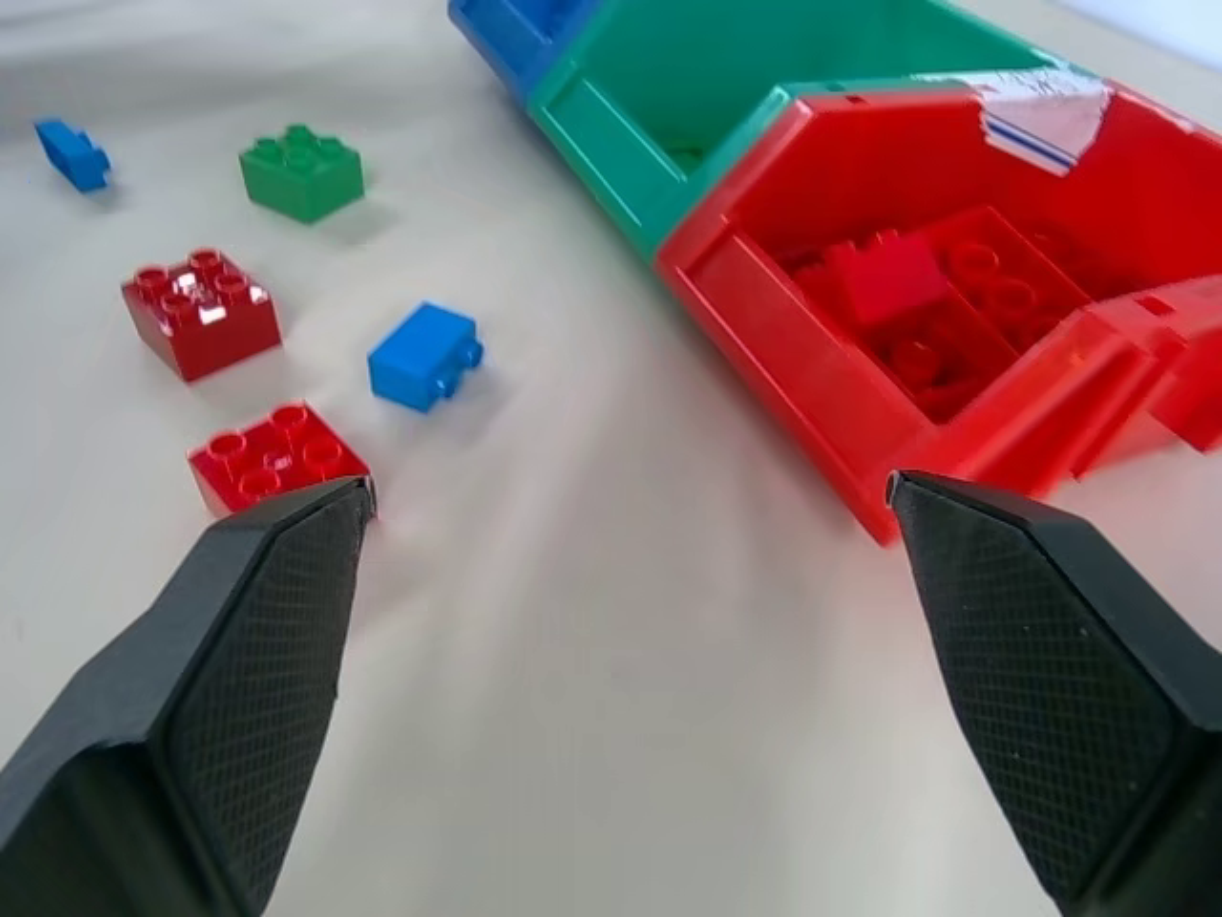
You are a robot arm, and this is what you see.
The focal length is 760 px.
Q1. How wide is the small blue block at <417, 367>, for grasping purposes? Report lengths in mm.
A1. Looks like 36 millimeters.

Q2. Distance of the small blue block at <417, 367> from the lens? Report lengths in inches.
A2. 8.7 inches.

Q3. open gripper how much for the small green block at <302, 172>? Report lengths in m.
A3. 0.046 meters or so.

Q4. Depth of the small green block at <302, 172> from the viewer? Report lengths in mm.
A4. Looks like 285 millimeters.

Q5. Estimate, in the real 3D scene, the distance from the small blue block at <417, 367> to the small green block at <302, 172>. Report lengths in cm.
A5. Looks like 11.8 centimeters.

